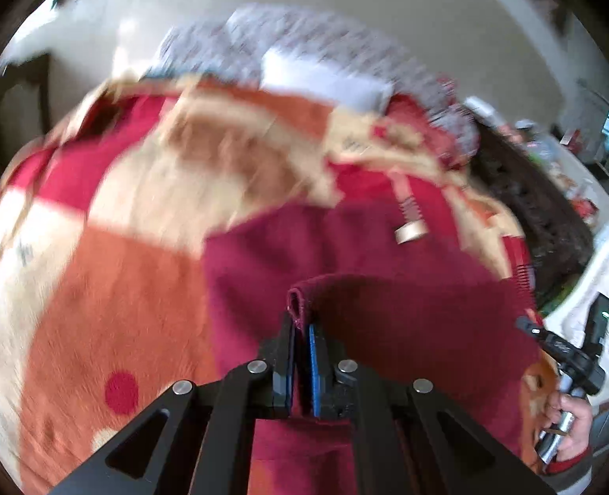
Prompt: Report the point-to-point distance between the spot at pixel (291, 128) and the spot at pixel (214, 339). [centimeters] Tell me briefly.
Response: My estimate is 33 centimeters.

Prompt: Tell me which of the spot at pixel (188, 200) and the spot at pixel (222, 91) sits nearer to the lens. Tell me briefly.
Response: the spot at pixel (188, 200)

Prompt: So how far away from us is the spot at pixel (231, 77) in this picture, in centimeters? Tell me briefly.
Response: It's roughly 58 centimeters from the lens.

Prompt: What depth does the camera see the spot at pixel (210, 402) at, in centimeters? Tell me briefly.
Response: 6 centimeters from the camera.

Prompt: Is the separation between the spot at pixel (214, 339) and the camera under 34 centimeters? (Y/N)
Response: Y

